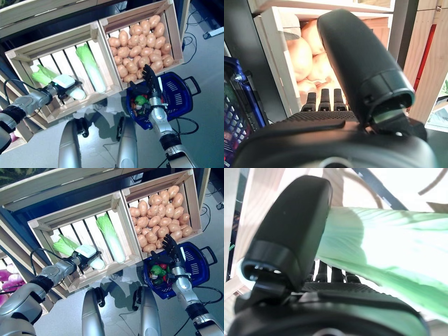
Q1. Range to point x=258, y=291?
A1. 5.4 centimeters.

Q2. How much distance separates the camera from point x=260, y=257?
A2. 5.1 centimeters.

Q3. What's the depth of point x=276, y=264 in this frame?
A3. 5.1 centimeters.

Q4. Calculate the distance from point x=271, y=276 to point x=260, y=257.
A4. 1.2 centimeters.

Q5. Check whether the distance from the camera to point x=271, y=276 exceeds 2.8 centimeters. Return a boolean.
A5. True

